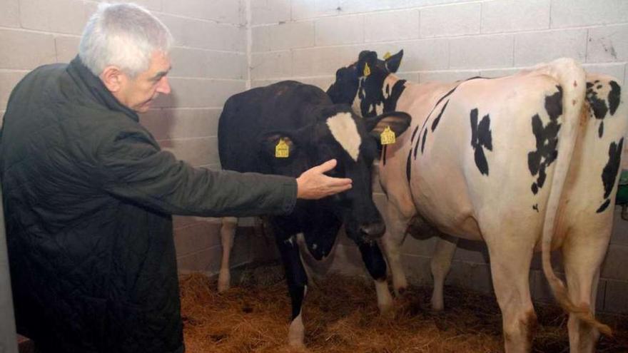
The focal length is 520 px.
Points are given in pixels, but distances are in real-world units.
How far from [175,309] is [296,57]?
3159 millimetres

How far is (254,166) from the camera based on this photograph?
3725 millimetres

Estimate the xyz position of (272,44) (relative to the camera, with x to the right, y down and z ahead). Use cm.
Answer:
(-39, -123, 487)

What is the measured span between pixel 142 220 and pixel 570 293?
206cm

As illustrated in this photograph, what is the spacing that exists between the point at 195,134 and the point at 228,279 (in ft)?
4.21

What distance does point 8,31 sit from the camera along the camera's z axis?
3.09 m

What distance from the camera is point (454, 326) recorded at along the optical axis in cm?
362

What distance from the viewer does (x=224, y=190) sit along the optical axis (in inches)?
70.8

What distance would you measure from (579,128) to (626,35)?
1453 mm

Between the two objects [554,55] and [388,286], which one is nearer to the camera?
[554,55]

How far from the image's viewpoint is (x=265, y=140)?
3.02 meters

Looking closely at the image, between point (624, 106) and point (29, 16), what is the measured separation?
3.31 meters

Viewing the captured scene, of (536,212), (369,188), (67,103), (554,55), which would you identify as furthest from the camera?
(554,55)

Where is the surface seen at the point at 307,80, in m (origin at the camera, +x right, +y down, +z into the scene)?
(-0.06, -0.86, 4.72)

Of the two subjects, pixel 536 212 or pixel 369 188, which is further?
pixel 369 188

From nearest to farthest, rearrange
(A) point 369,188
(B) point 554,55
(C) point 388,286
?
1. (A) point 369,188
2. (B) point 554,55
3. (C) point 388,286

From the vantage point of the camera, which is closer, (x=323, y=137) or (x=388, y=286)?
(x=323, y=137)

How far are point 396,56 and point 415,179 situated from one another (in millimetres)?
1281

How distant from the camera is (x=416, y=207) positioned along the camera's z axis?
11.1 feet

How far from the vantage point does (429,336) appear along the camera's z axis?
3414 millimetres

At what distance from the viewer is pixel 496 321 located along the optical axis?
3.68 m

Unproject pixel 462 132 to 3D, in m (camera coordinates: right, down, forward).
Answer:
(0.74, -0.22, 2.62)

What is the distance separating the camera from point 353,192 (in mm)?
2830
